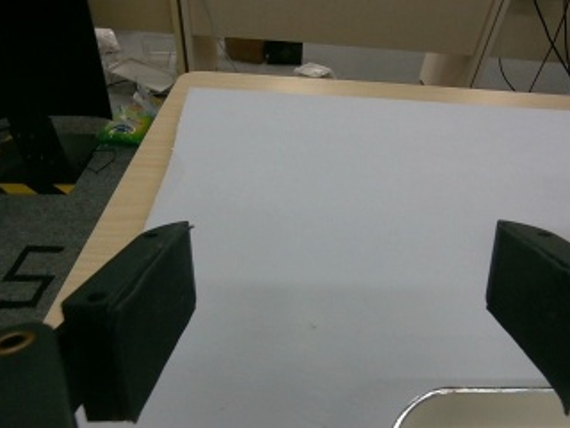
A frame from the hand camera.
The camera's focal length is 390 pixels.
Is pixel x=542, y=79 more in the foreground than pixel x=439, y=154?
nope
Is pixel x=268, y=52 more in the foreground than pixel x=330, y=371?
nope
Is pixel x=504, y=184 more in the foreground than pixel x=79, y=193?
yep
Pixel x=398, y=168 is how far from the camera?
11.3 in
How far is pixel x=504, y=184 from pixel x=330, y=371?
7.9 in
